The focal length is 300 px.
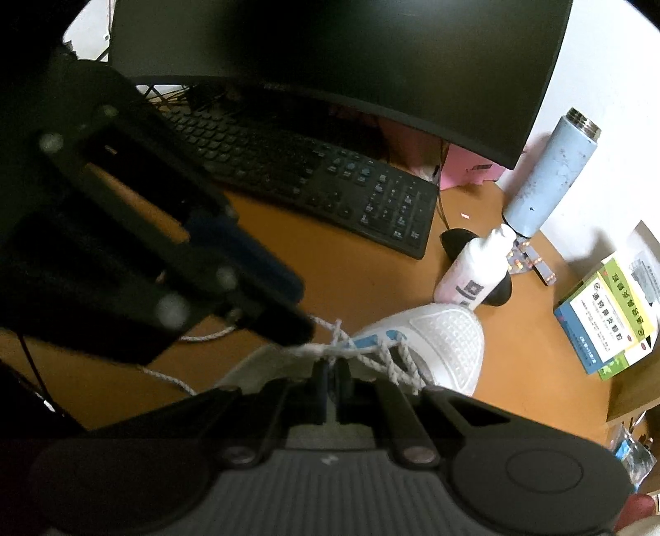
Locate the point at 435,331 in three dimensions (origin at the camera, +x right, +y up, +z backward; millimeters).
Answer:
(75, -28, -207)

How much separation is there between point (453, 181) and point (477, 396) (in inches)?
12.70

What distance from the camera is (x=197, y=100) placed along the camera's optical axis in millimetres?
437

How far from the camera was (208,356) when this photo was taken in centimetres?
23.3

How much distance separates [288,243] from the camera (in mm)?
313

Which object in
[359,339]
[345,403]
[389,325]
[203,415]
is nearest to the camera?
[203,415]

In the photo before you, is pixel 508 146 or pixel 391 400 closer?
pixel 391 400

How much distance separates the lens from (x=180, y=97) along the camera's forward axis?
18.81 inches

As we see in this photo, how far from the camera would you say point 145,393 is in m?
0.204

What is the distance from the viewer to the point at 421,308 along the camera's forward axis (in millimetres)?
230

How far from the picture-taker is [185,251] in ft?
0.240

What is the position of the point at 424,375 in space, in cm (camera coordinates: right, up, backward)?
(5.8, -5.2, -17.8)

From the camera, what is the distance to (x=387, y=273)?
0.312 meters

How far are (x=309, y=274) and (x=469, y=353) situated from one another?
163 millimetres

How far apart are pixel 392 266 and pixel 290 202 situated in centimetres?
13.0

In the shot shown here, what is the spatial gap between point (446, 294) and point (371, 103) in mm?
209

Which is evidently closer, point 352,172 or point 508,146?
point 508,146

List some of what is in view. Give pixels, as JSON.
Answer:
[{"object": "speckled white lace", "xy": [330, 351]}]
